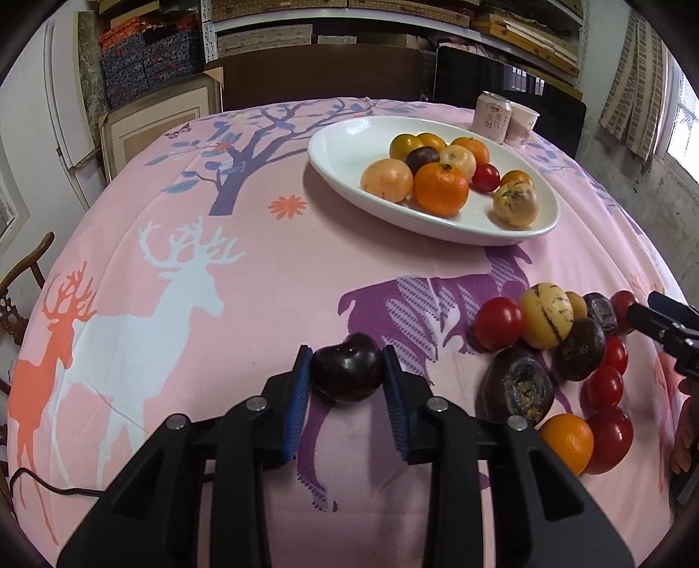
Of the dark plum at [346, 372] and the table at [271, 271], the one with the larger depth is the table.
The distance between the lens and point [193, 227] is 19.9 cm.
The camera is separated from point [210, 350] by 13.4 cm.
Point [343, 434] has a depth from the camera of 11.2 cm.
Point [419, 239] sits 19.4 cm from the camera.
The estimated depth of point [142, 202] from the camera is 22.1 cm.
